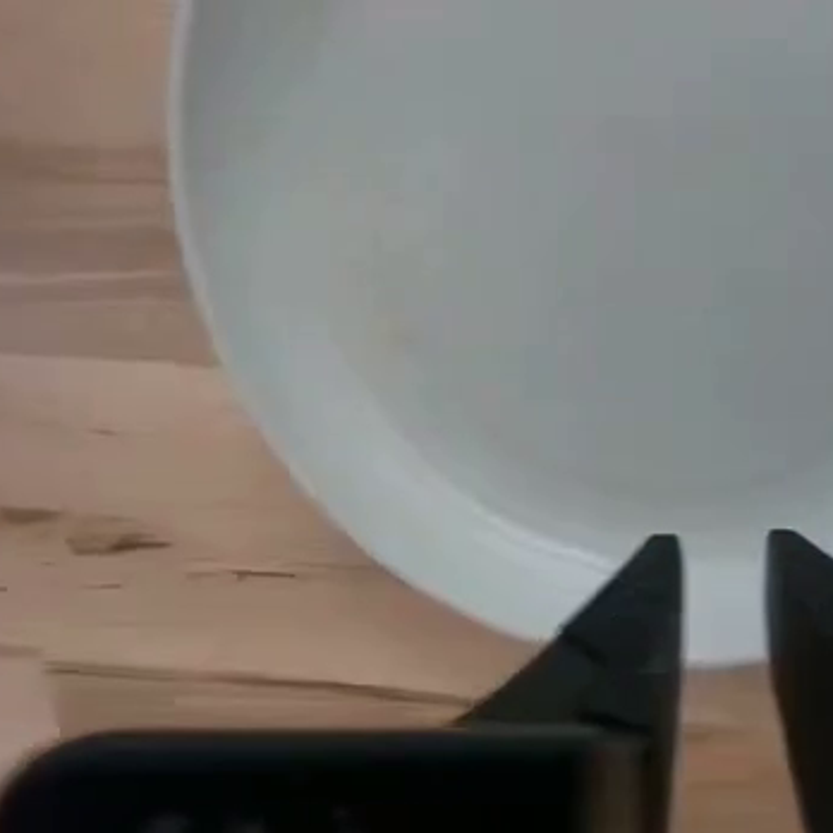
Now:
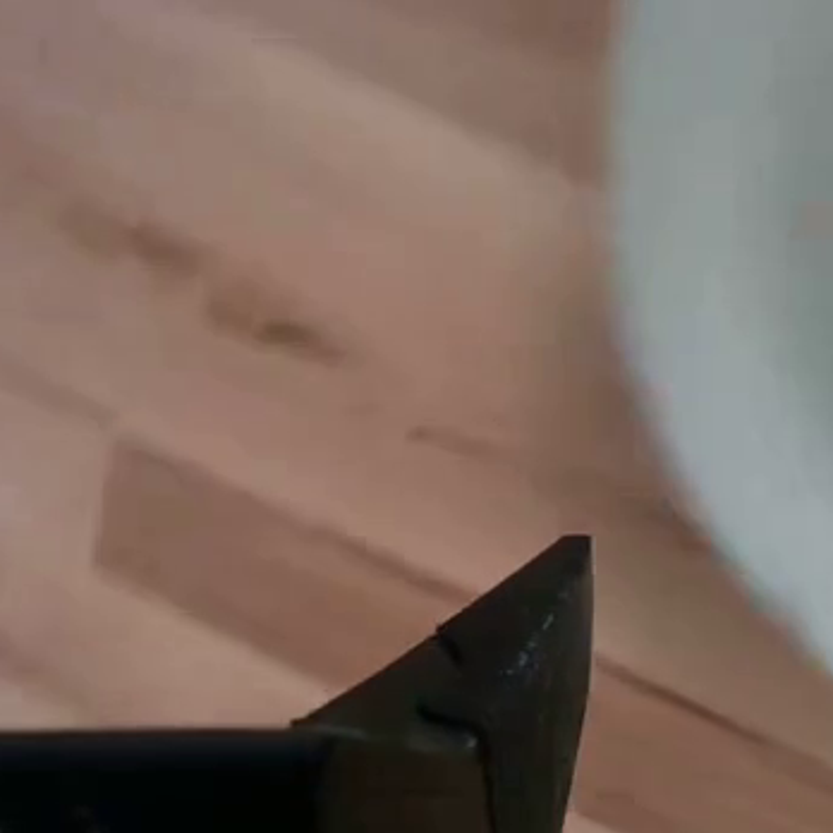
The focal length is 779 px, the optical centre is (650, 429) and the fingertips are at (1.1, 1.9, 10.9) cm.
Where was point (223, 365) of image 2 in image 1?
[95, 580]
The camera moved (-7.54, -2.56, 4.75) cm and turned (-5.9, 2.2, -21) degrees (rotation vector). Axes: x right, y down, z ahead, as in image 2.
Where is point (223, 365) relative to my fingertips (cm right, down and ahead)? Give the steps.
Match in image 1: (95, 580)
Lens distortion: small
Corrected for the turn = (95, 580) rotated by (5.9, -2.2, 21) degrees = (46, 284)
Disparity in x = 46 - 223 = -177 px
Pixels from centre = 46 - 650 = -604 px
Depth = (focal length · move right - pixels from centre · move ahead) / disparity = (779 · (-7.54) - (-604) · 4.75) / (-177) = (-5873.66 - (-2869)) / (-177) = -3004.66 / (-177) = 17.0 cm
Right of the camera = (x - centre x) · depth / focal length = (223 - 650) · 17.0 / 779 = -9.3 cm
Down from the camera = (y - centre y) · depth / focal length = (365 - 429) · 17.0 / 779 = -1.4 cm
Offset = (right, down, depth) - fingertips = (-9.3, -1.4, 17.0) - (1.1, 1.9, 10.9) = (-10.4, -3.3, 6.1) cm
Would the fingertips close on that exact spot? no
